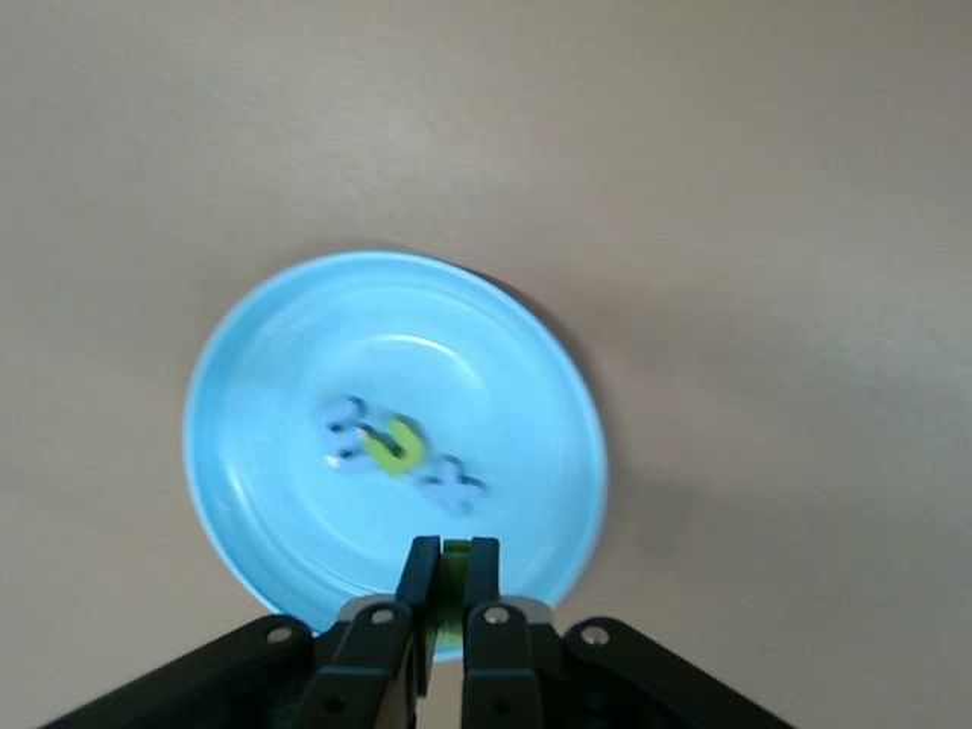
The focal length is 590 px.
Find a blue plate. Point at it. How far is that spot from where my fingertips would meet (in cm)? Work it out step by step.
Where the fingertips would meet: pixel (453, 593), depth ≈ 16.4 cm
Blue plate: pixel (397, 333), depth ≈ 27.5 cm
Forward = object depth - fingertip depth = 27.5 - 16.4 = 11.1 cm
Right of the fingertips ≈ -3.3 cm
Down from the fingertips ≈ -8.0 cm
Straight-line distance = √(forward² + right² + down²) = √(11.1² + (-3.3)² + (-8.0)²) = 14.1 cm
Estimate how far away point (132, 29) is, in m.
0.270
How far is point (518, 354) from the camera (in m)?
0.263
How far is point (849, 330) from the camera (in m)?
0.255
